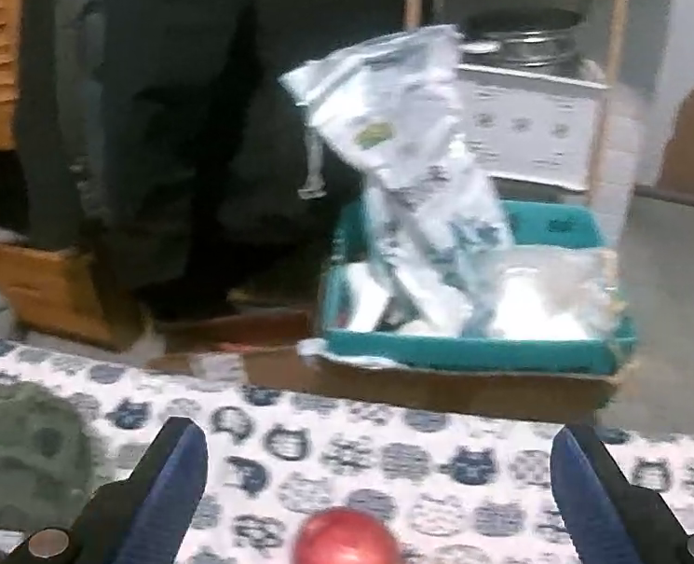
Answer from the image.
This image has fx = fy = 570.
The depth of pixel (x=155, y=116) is 0.60 m.
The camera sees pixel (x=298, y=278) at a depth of 1.03 m.
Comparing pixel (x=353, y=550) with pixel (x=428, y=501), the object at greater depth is pixel (x=428, y=501).
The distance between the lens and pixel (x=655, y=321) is 1.16 m.
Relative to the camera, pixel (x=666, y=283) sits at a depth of 1.26 m.
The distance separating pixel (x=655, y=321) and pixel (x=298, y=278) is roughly 0.79 m.
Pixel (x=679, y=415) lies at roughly 0.94 m from the camera.
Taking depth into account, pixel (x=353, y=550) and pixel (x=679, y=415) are 0.88 m apart.
